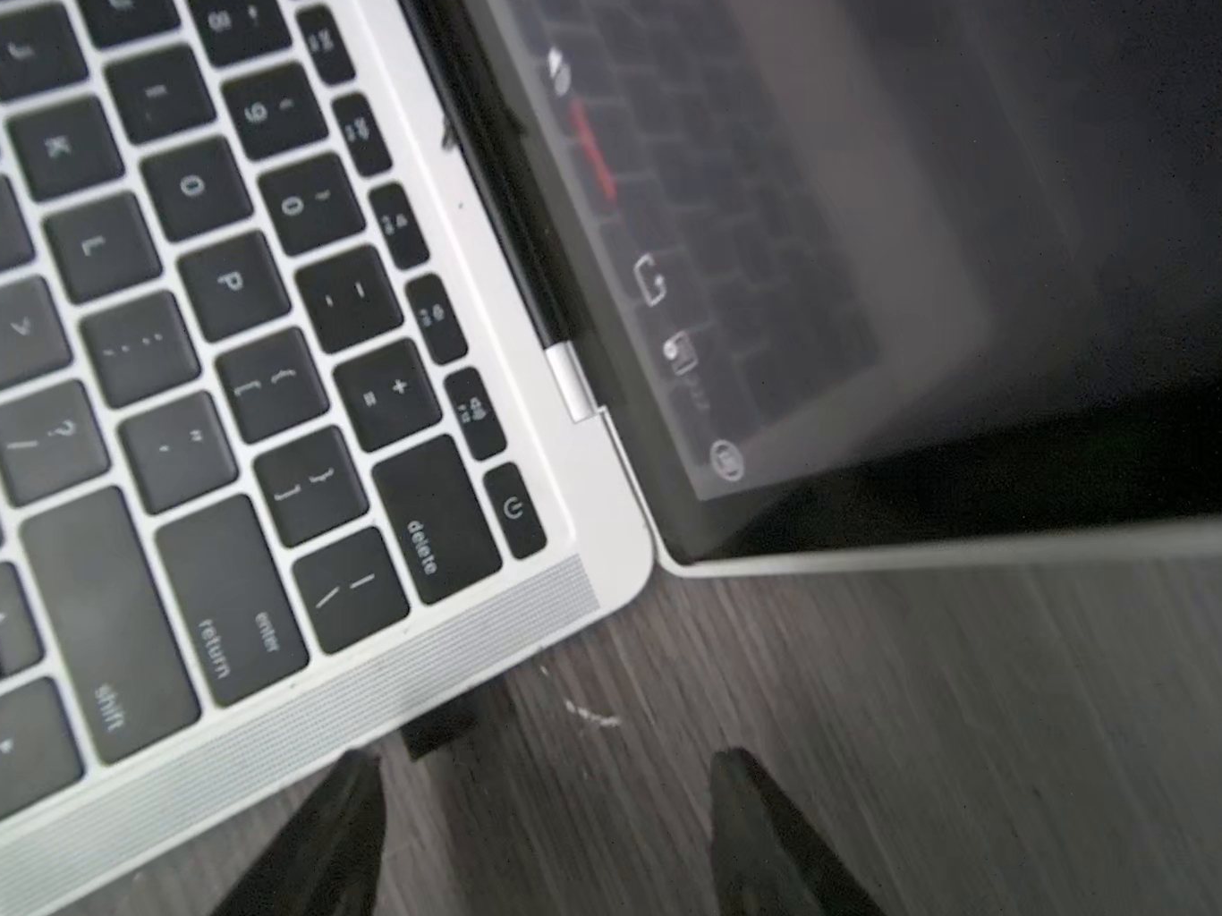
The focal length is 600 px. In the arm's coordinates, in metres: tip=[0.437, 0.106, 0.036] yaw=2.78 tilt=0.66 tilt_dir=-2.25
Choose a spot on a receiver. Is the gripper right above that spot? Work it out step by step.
Receiver: at (456, 717)
Going straight down, the gripper lands at: (533, 732)
Offset right in the image ≈ -0.015 m
Offset up in the image ≈ 0.004 m
Image right, in the arm's axes = (cos(yaw), sin(yaw)) = (cos(2.78), sin(2.78)) = (-0.935, 0.354)
Image up, in the arm's axes = (-sin(yaw), cos(yaw)) = (-0.354, -0.935)
Move = offset right × image right + offset up × image up = -0.015 × (-0.935, 0.354) + 0.004 × (-0.354, -0.935) = (0.013, -0.009) m
Target = tip + move = (0.437, 0.106) + (0.013, -0.009) = (0.450, 0.097) m
Distance to move = √(0.013² + (-0.009)²) = 0.016 m
Lined up (within 0.02 m)? 0.016 < 0.02, so yes
